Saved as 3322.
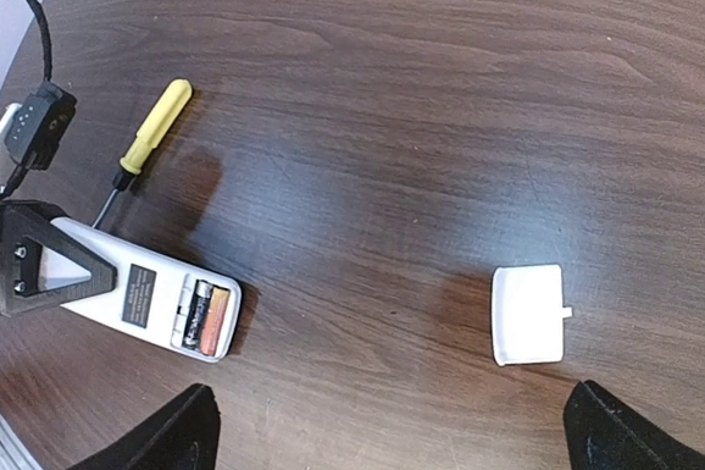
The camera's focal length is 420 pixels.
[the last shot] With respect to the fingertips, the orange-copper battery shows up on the left side of the frame.
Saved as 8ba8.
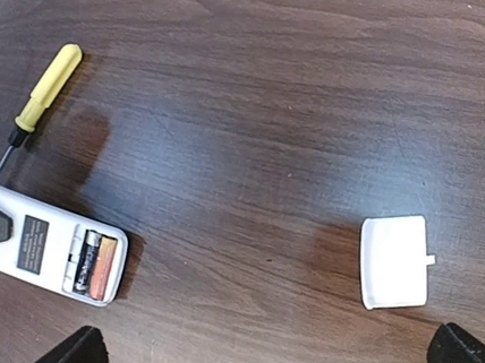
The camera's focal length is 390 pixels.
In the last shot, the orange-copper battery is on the left.
